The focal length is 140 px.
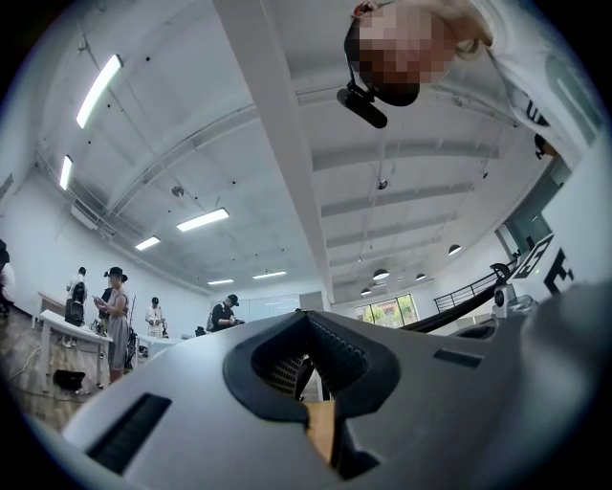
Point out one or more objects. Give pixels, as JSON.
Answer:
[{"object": "white beamed ceiling", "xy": [190, 115]}]

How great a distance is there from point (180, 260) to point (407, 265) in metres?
10.68

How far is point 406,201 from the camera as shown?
3.48 m

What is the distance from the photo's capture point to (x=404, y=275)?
6748 mm

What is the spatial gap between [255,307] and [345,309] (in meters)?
4.28

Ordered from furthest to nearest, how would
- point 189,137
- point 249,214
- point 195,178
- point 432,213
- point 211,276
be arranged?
point 211,276, point 432,213, point 249,214, point 195,178, point 189,137

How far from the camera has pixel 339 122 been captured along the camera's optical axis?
196.4 cm

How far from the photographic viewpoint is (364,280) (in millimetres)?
7081

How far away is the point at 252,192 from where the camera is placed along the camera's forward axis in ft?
9.81

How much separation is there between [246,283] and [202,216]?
4878mm

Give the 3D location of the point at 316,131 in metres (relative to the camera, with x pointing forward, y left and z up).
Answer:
(2.084, -0.180, 1.890)

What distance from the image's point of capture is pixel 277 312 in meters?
5.62

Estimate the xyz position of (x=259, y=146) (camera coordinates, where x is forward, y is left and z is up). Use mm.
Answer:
(2175, 795, 1674)

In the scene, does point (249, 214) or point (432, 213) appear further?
point (432, 213)

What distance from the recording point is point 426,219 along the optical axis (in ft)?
14.90

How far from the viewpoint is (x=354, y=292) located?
6905mm

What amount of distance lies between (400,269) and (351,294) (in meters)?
2.95

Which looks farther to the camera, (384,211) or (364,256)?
(364,256)
